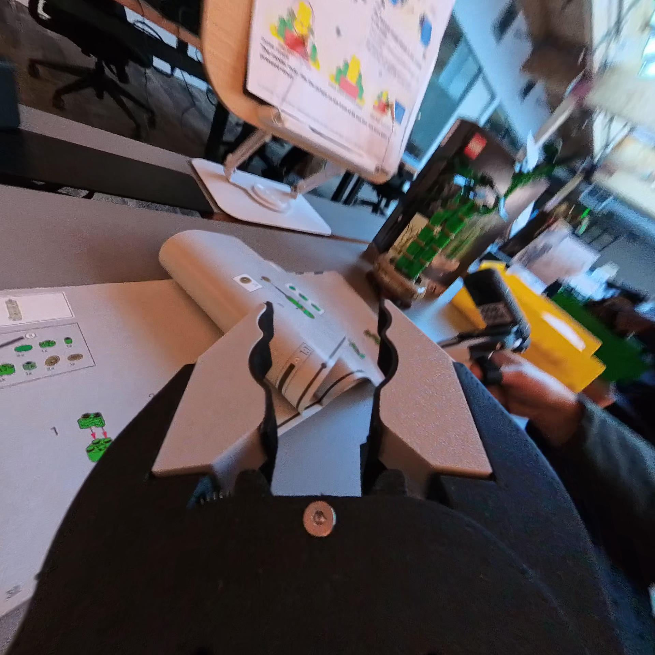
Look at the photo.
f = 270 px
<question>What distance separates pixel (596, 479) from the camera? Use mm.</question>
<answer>Pixel (596, 479) sits 297 mm from the camera.</answer>
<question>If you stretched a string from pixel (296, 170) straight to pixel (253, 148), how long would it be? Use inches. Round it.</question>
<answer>The estimated distance from pixel (253, 148) to pixel (296, 170) is 124 in.</answer>
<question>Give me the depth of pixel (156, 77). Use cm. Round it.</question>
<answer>In camera coordinates, pixel (156, 77) has a depth of 292 cm.</answer>
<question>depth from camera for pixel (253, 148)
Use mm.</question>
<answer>The depth of pixel (253, 148) is 383 mm.</answer>
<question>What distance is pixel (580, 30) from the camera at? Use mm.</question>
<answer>Pixel (580, 30) is at a depth of 4088 mm.</answer>
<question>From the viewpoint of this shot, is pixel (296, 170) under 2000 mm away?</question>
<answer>no</answer>
